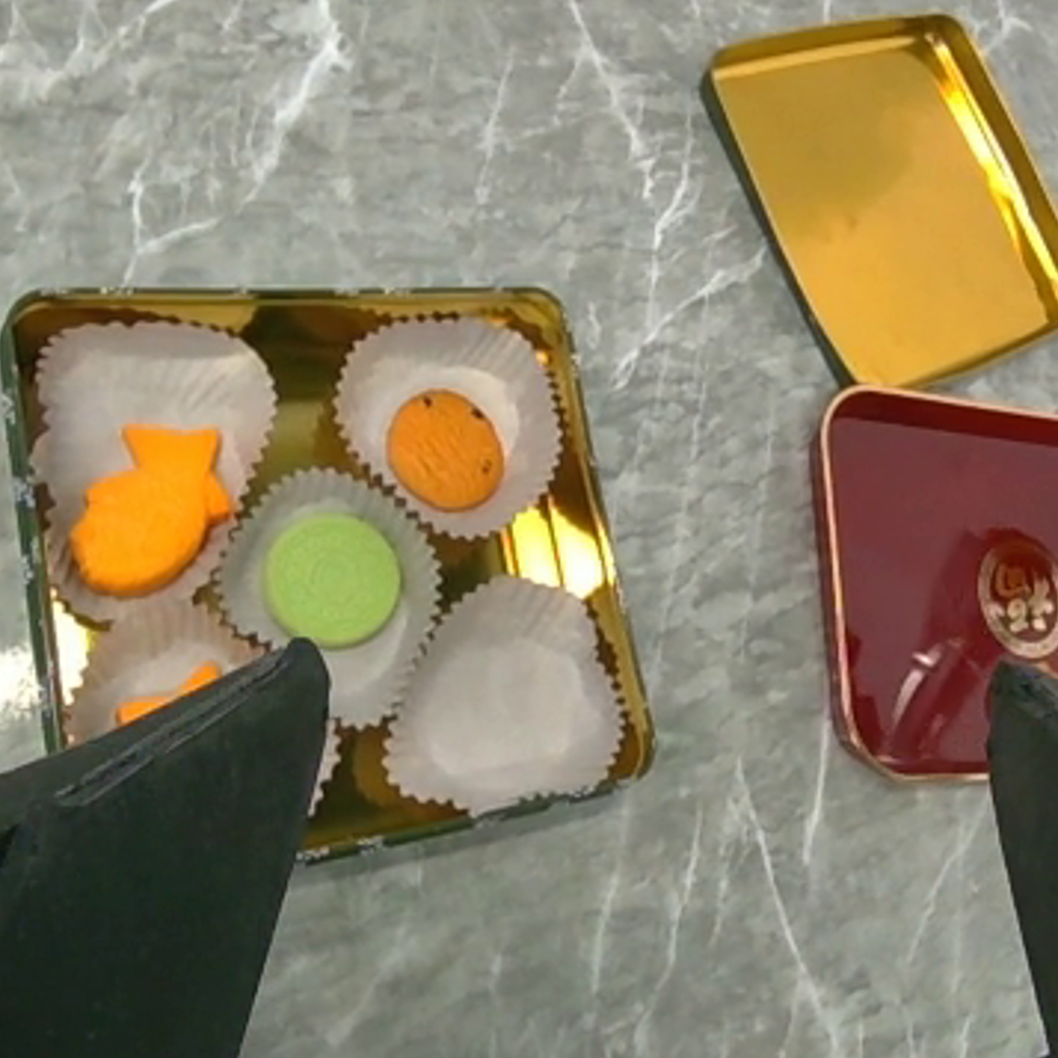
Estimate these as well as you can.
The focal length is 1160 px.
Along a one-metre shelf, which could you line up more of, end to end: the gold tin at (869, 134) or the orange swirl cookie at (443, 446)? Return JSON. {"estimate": "the orange swirl cookie"}
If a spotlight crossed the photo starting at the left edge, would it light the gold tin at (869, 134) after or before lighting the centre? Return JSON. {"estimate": "after"}
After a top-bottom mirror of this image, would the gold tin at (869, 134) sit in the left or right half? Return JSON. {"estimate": "right"}
